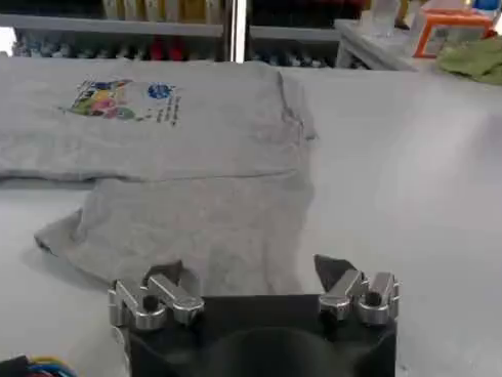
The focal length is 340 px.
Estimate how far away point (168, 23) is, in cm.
123.0
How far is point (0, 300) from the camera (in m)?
0.205
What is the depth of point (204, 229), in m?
0.264
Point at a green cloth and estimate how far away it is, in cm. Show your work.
Location: (488, 59)
Edges: (482, 40), (493, 83)
Size in pixels = sqrt((493 - 482)^2 + (83 - 40)^2) = 44 px
Actual size ≈ 9.0 cm
Depth = focal length * actual size / size in pixels = 340 * 9.0 / 44 = 69.5 cm
